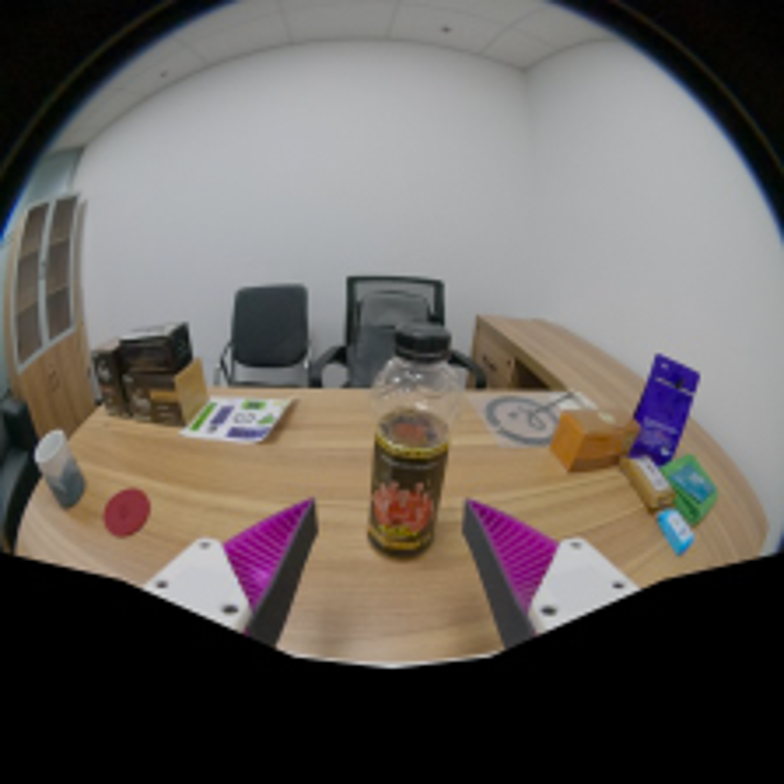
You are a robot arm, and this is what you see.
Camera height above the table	28.4 cm
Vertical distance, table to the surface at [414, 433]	15.8 cm
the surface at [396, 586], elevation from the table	0.0 cm
